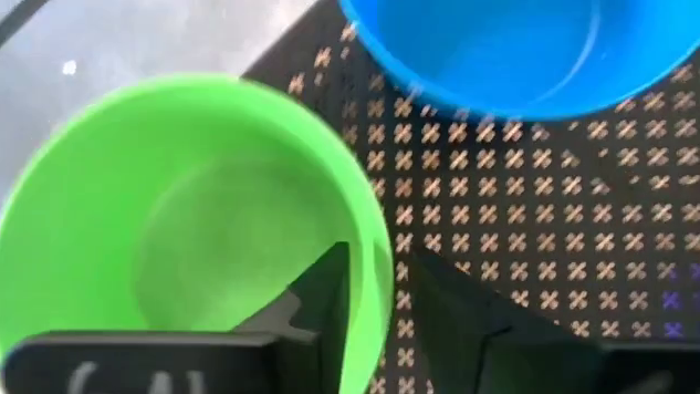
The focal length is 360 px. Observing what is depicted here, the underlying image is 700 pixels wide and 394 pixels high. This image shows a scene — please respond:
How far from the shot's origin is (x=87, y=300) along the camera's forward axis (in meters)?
0.132

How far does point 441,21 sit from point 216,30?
6.22 inches

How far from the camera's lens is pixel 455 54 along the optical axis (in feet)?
0.531

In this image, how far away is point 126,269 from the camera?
15.0cm

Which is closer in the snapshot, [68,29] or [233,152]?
[233,152]

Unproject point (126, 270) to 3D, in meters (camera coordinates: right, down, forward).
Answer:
(-0.094, 0.031, 0.149)

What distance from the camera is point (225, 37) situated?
24.1 cm

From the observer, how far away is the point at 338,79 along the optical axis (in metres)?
0.189

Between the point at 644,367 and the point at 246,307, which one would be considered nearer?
the point at 644,367

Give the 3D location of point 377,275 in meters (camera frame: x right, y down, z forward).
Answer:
(0.008, 0.022, 0.100)

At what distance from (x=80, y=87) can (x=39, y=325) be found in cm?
19.9

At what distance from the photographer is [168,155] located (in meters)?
0.143

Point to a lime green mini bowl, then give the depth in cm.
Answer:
(186, 219), 15.4 cm

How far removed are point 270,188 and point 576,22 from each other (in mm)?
153

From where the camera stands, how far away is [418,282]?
0.310 ft

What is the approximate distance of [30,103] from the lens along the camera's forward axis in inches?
9.93

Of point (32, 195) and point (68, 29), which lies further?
point (68, 29)

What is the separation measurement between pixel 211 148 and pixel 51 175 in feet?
0.174
